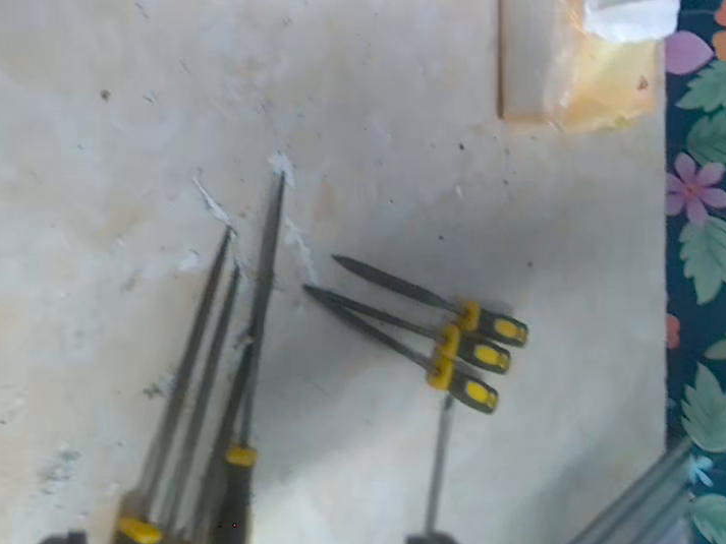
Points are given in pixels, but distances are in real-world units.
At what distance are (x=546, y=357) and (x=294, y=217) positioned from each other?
0.26m

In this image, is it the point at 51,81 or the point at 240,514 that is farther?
the point at 240,514

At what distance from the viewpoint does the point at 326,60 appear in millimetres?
327

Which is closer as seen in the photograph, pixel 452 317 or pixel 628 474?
pixel 452 317

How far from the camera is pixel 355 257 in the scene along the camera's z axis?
35.9 cm

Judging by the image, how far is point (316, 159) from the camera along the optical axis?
1.081ft

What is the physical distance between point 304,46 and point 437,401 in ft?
0.70

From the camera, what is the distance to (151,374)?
276 millimetres

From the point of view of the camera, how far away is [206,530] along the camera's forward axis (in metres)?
0.31

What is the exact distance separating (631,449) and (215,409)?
0.45 m

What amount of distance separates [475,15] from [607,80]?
9.5cm

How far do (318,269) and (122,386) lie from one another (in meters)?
0.11

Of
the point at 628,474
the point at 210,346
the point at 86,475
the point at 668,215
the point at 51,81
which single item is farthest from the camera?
the point at 668,215

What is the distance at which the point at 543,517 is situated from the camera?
20.93 inches

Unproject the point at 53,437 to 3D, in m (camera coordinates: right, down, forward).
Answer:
(-0.116, 0.057, 0.249)

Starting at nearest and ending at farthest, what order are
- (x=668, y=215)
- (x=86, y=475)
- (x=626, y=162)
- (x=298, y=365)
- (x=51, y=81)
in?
1. (x=51, y=81)
2. (x=86, y=475)
3. (x=298, y=365)
4. (x=626, y=162)
5. (x=668, y=215)

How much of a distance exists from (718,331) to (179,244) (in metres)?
0.59

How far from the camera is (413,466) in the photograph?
0.41m

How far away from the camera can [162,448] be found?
285 mm

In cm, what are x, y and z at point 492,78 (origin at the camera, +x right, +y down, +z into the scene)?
(7.8, -11.5, 43.2)

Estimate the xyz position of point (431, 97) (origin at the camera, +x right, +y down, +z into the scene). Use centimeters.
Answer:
(3.6, -9.5, 39.0)

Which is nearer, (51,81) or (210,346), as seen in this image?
(51,81)

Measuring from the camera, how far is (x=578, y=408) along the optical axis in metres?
0.56
